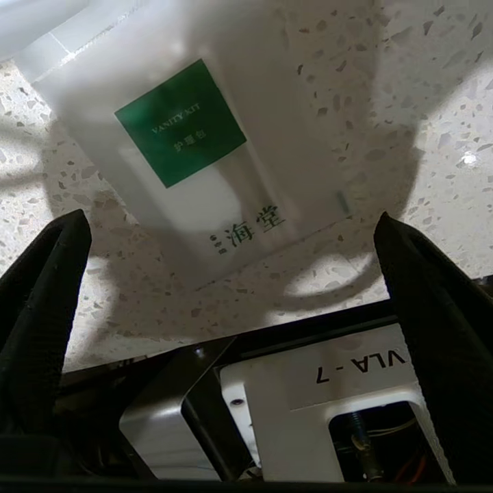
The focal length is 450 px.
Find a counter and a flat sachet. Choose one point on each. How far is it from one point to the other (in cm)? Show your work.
Counter: at (477, 137), depth ≈ 14.2 cm
Flat sachet: at (198, 157), depth ≈ 14.1 cm
Offset in the image plane ≈ 9.0 cm
Depth offset = 14.2 - 14.1 = 0.1 cm
Straight-line distance = sqrt(offset in the image plane^2 + depth offset^2) = sqrt(9.0^2 + 0.1^2) = 9.0 cm
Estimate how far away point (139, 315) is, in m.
0.184
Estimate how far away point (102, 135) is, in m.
0.136
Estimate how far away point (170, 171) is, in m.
0.144
